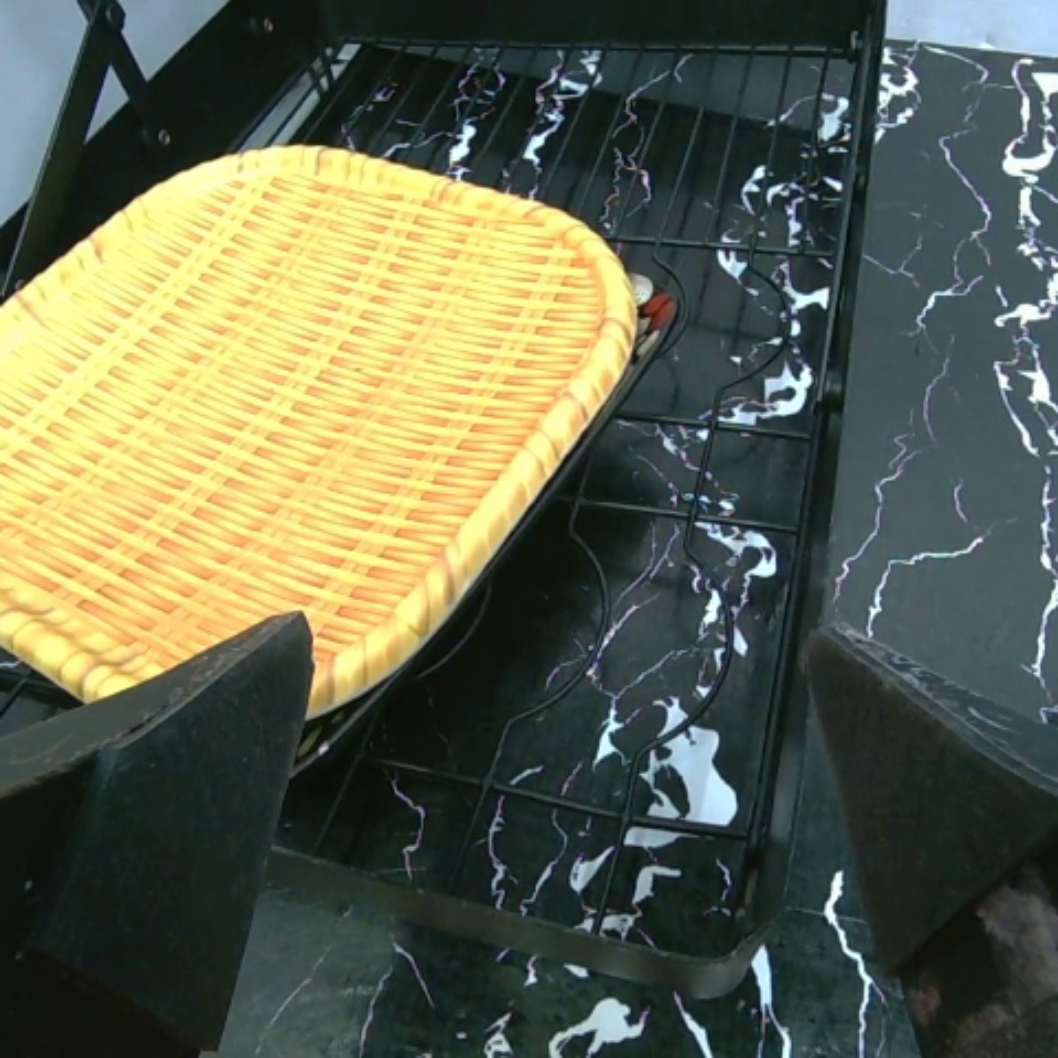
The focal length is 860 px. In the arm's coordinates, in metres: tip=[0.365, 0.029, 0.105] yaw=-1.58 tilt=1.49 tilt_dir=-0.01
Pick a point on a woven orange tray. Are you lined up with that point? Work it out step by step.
Woven orange tray: at (303, 380)
Going straight down, the gripper lands at: (573, 817)
Offset right in the picture ≈ -0.085 m
Offset up in the picture ≈ 0.124 m
Picture right, in the arm's axes = (cos(yaw), sin(yaw)) = (cos(-1.58), sin(-1.58)) = (-0.009, -1.000)
Picture up, in the arm's axes = (-sin(yaw), cos(yaw)) = (1.000, -0.009)
Move = offset right * picture right + offset up * picture up = -0.085 * (-0.009, -1.000) + 0.124 * (1.000, -0.009) = (0.125, 0.084) m
Target = tip + move = (0.365, 0.029) + (0.125, 0.084) = (0.490, 0.113) m
Length of the move = sqrt(0.125^2 + 0.084^2) = 0.151 m
Lined up (within 0.02 m)? 0.151 >= 0.02, so no
